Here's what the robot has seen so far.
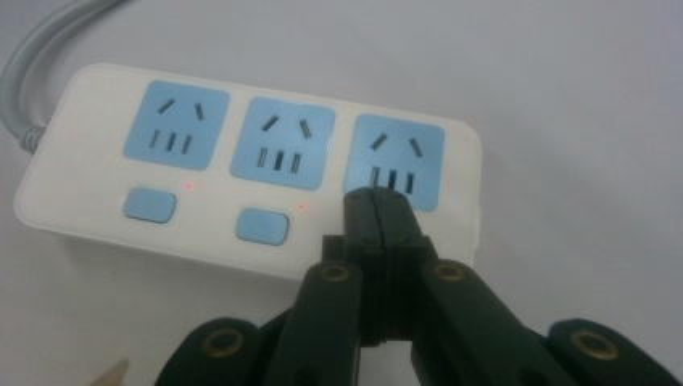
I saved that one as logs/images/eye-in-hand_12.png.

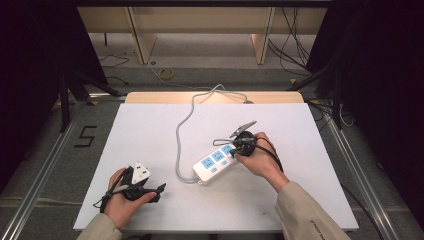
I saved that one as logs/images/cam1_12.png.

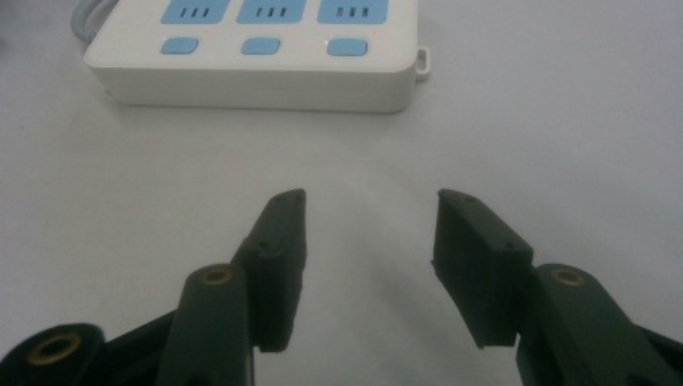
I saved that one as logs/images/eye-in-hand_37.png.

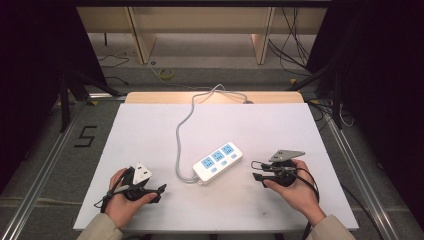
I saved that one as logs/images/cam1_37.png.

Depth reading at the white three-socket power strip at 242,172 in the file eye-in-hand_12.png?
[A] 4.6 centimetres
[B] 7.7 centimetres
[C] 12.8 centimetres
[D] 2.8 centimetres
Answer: C
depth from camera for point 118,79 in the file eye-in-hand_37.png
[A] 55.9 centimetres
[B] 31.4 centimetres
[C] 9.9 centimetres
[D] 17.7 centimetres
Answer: D
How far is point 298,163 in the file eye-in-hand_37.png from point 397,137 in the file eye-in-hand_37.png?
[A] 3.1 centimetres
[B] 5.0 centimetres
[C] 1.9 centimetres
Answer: B
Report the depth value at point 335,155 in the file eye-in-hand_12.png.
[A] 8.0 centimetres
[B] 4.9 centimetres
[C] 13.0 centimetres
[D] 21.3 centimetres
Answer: C
